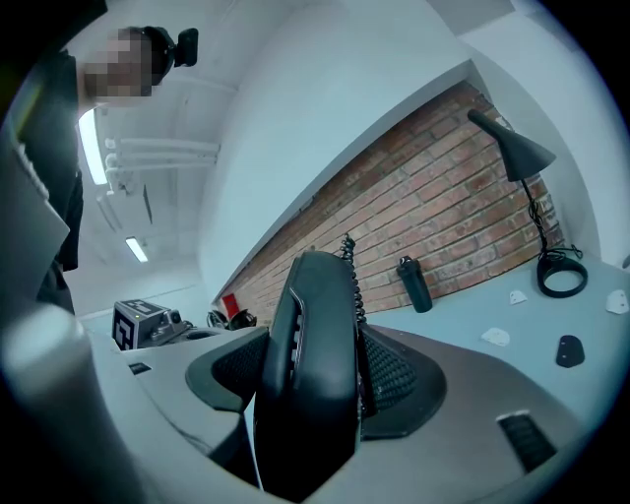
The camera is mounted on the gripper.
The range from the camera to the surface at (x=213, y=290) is 107.7 inches.
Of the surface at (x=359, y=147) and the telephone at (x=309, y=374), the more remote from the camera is the surface at (x=359, y=147).
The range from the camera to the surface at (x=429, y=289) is 19.5 inches.
